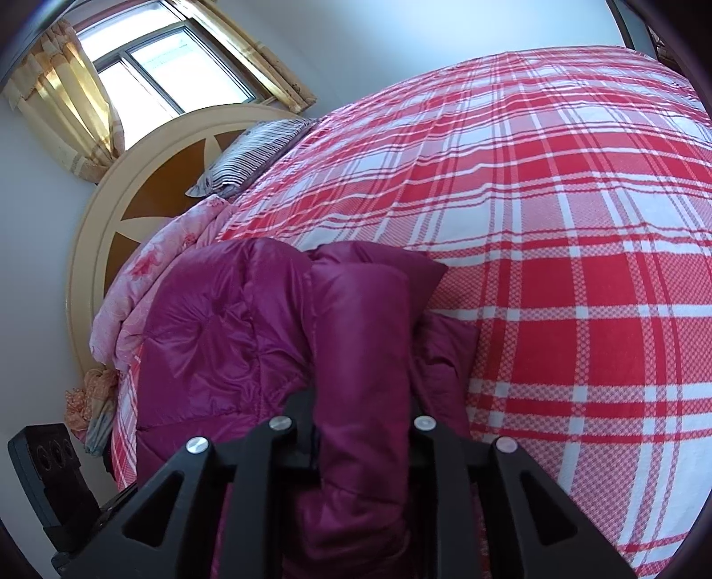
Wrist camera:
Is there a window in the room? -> Yes, there is.
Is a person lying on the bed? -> No, nobody is.
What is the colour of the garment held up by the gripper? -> The garment is a dark purple or maroon colour.
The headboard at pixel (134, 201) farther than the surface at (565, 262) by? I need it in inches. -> 27.2
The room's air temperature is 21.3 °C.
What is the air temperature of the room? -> 21.3 °C
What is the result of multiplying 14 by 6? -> 84
